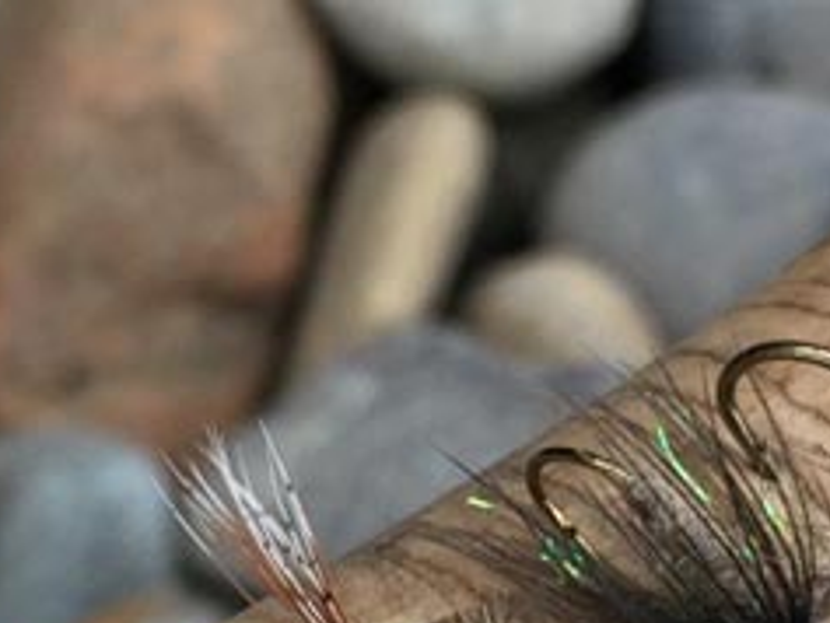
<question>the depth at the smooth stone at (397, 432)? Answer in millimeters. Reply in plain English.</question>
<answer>The smooth stone at (397, 432) appears at a camera distance of 311 mm.</answer>
